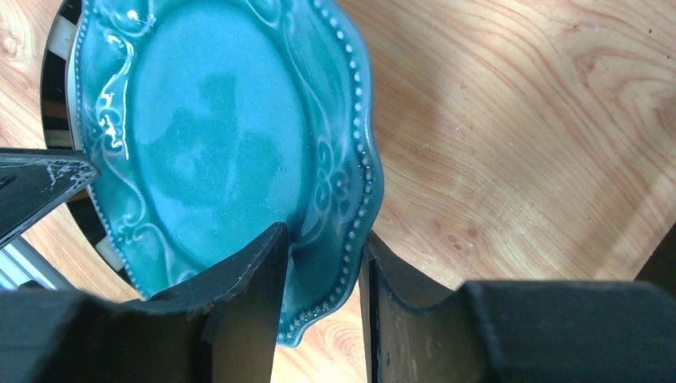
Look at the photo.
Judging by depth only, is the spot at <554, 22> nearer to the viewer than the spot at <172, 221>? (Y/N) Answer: Y
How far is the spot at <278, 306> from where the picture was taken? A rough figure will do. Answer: approximately 12cm
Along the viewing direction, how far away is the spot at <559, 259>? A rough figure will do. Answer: approximately 17cm
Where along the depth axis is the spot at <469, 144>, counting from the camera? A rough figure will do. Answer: approximately 17cm
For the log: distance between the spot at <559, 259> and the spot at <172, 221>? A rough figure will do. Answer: approximately 21cm
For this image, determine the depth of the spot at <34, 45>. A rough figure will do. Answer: approximately 26cm
